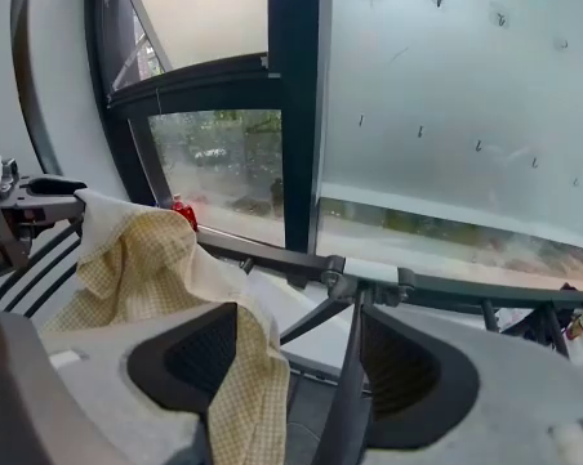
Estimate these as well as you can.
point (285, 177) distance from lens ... 47.7 centimetres
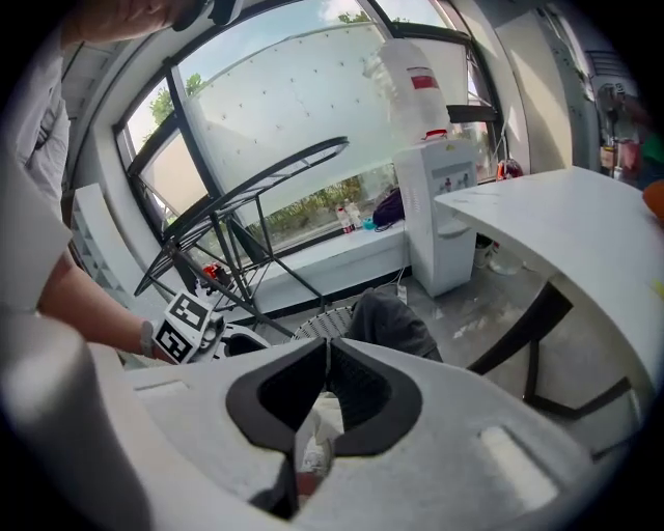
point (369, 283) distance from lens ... 113.1 centimetres
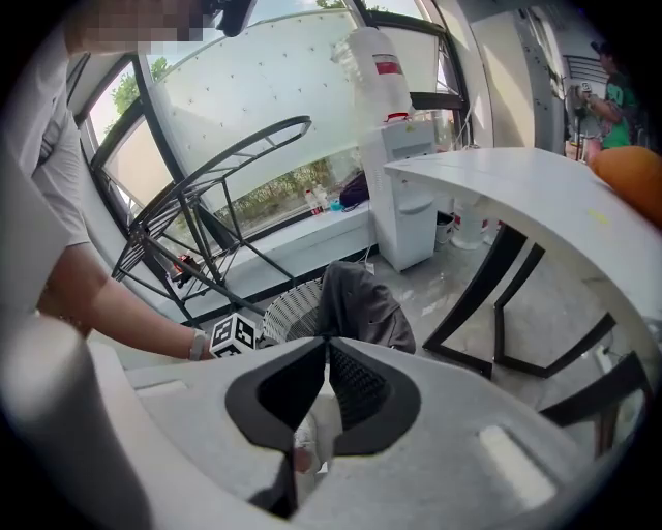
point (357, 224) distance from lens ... 105.1 centimetres
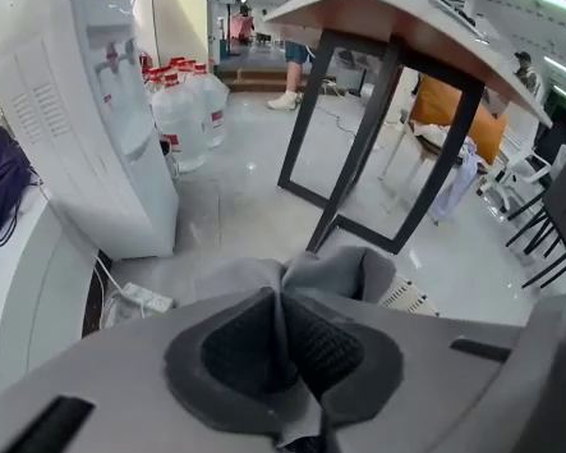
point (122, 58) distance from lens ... 26.0 centimetres
